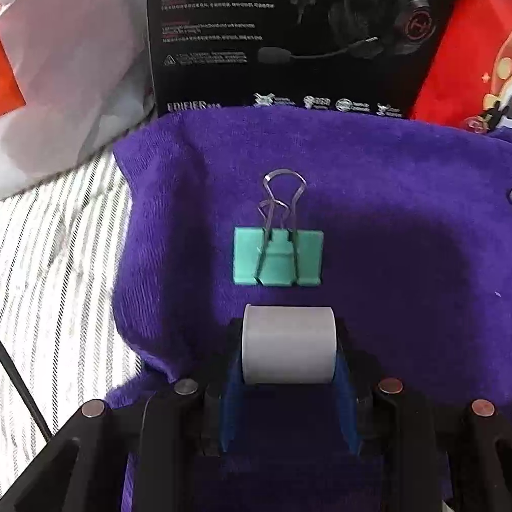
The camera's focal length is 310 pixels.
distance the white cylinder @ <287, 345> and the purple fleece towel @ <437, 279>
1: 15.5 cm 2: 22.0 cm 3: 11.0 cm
3

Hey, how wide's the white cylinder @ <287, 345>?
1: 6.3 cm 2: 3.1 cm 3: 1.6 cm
2

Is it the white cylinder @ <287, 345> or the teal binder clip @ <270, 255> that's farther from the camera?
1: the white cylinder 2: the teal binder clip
2

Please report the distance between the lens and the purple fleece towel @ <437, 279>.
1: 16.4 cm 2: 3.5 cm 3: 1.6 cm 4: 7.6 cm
1

